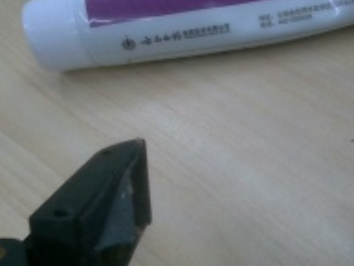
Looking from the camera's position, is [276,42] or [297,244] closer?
[297,244]

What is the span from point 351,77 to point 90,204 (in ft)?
0.37

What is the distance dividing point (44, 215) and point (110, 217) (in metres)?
0.01

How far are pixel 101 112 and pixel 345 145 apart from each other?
9.1 centimetres

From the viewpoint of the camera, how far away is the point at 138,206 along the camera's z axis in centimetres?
9.2

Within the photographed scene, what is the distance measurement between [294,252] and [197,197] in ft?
0.12

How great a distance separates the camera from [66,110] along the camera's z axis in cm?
16.2

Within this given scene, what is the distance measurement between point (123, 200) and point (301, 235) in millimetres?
63

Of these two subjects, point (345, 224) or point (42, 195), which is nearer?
point (345, 224)

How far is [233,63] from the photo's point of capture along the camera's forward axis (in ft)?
0.51

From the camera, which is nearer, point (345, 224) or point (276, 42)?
point (345, 224)

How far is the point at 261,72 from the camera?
0.498 ft

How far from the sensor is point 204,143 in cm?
14.2

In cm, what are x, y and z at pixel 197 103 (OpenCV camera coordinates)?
(0.8, -1.1, 15.1)

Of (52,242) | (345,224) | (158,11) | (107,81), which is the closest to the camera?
(52,242)

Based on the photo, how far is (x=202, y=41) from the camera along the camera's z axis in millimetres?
147

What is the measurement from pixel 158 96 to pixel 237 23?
0.04 meters

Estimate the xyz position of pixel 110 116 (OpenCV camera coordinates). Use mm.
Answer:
(-24, -6, 157)

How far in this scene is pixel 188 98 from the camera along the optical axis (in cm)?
15.3

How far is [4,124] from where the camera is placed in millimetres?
165

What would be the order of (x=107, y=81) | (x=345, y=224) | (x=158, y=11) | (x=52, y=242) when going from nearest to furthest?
(x=52, y=242)
(x=345, y=224)
(x=158, y=11)
(x=107, y=81)

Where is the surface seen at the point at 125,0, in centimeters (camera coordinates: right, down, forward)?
(-1.7, -4.6, 14.4)

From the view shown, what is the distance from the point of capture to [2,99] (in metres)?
0.17
